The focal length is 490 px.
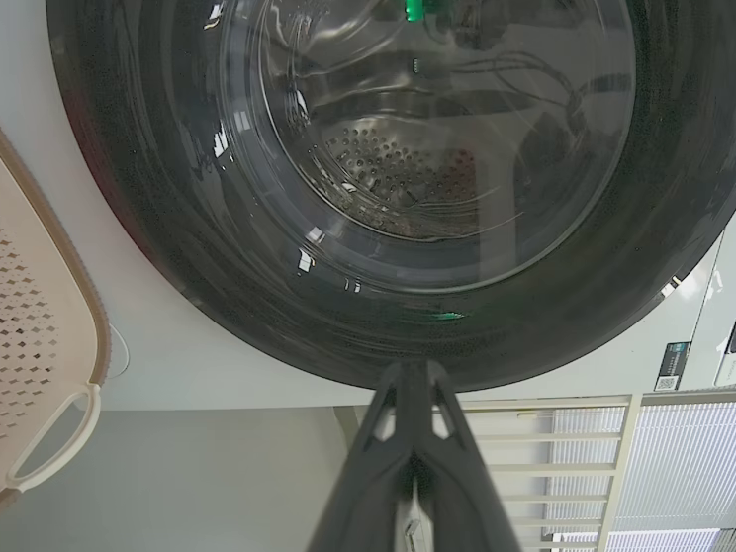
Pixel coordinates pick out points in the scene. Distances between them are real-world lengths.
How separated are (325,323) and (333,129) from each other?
6.65 inches

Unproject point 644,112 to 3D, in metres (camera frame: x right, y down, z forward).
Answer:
(0.197, -0.118, 0.321)

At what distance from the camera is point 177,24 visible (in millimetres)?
331

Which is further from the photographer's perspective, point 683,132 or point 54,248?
point 54,248

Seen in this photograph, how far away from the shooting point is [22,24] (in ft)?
1.195

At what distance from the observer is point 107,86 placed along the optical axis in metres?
0.351

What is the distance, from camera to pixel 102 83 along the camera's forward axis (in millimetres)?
350

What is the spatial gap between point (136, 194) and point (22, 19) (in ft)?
0.460

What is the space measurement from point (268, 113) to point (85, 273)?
22.4cm

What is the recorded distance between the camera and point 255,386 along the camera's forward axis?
20.88 inches

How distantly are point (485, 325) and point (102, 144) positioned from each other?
332mm

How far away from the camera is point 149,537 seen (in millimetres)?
715

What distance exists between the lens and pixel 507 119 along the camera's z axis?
379mm

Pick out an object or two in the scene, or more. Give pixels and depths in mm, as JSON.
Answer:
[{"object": "door", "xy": [716, 142], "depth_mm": 302}]

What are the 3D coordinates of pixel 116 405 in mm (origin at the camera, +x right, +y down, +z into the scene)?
(-284, 148, 572)

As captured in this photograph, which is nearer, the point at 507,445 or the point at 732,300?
the point at 732,300

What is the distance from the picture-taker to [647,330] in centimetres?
42.6

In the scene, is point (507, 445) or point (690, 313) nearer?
point (690, 313)
